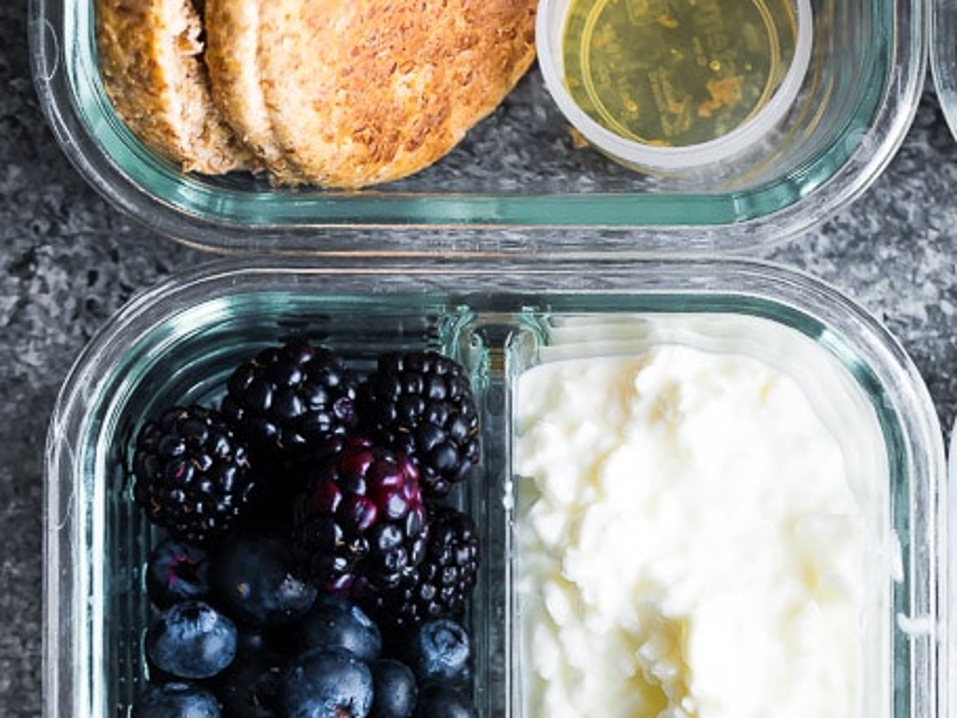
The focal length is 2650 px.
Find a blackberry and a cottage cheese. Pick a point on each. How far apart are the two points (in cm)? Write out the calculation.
Blackberry: at (362, 523), depth ≈ 44.4 cm
Cottage cheese: at (691, 593), depth ≈ 46.2 cm
Offset in the image plane ≈ 5.7 cm
Depth offset = 46.2 − 44.4 = 1.8 cm
Distance = √(offset in the image plane² + depth offset²) = √(5.7² + 1.8²) = 6.0 cm
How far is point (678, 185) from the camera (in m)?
0.483
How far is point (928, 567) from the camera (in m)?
0.474
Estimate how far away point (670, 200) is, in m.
0.471
